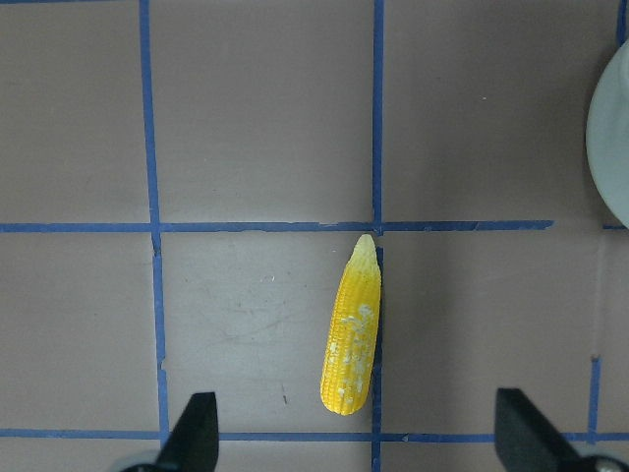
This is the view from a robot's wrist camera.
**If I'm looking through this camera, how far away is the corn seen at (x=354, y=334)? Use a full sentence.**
Judging by eye, the corn seen at (x=354, y=334) is 45 cm from the camera.

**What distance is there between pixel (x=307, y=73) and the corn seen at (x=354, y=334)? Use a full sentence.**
The distance of pixel (x=307, y=73) from the corn seen at (x=354, y=334) is about 27 cm.

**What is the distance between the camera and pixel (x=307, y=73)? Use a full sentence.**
Measured from the camera, pixel (x=307, y=73) is 47 cm away.

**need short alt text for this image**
Yellow corn cob on a blue-lined grid surface

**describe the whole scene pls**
A yellow ear of corn lies on a grey-brown surface marked with a grid of blue lines. Part of a pale, rounded object shows at the right edge, and dark gripper fingers poke in along the bottom.

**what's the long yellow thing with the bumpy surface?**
An ear of corn, possibly a toy

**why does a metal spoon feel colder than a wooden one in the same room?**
Metal conducts heat away from your hand faster than wood does.

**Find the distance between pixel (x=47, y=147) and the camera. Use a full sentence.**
Pixel (x=47, y=147) is at a depth of 49 cm.

